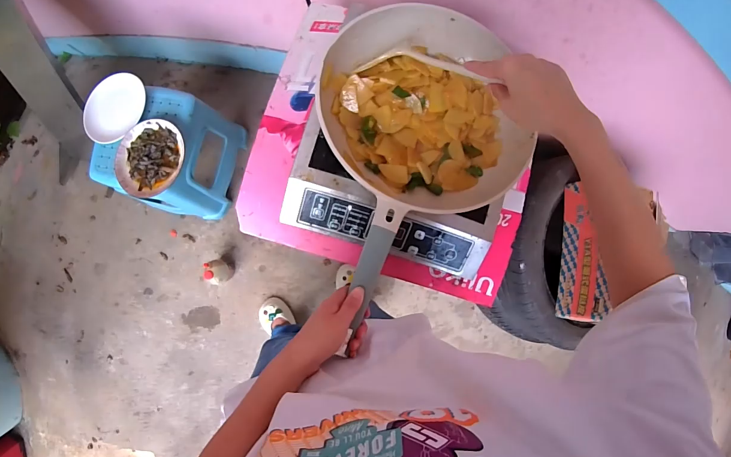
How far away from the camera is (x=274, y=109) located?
2.170 feet

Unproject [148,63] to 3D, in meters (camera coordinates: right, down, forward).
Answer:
(-0.922, -0.773, 1.311)

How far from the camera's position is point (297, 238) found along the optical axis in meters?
0.678

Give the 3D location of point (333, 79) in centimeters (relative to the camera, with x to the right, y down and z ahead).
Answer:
(-4.4, -22.3, 51.9)

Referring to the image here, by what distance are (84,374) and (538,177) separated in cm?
203.0

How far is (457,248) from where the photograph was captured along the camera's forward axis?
2.024 ft

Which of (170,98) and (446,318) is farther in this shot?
(446,318)

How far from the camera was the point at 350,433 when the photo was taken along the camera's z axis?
0.272m

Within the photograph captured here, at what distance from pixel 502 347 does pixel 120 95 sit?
5.440 feet

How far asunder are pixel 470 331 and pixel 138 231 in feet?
4.703

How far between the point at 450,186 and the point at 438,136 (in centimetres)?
8.2

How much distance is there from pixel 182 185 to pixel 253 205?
0.375 m

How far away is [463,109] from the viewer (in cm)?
55.3

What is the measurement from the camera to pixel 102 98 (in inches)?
30.88

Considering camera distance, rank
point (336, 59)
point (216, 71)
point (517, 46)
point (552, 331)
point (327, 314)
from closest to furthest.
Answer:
point (327, 314) < point (336, 59) < point (517, 46) < point (552, 331) < point (216, 71)

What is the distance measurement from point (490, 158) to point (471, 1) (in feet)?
1.492

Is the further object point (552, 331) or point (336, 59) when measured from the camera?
point (552, 331)

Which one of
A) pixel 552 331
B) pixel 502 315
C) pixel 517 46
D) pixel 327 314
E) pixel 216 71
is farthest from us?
pixel 216 71

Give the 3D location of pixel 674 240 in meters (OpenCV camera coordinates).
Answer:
(1.966, -0.030, 1.739)

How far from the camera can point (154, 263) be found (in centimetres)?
129.7

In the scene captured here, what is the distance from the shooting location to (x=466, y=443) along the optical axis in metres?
0.230

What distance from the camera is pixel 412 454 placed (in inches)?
8.83

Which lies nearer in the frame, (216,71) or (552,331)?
(552,331)
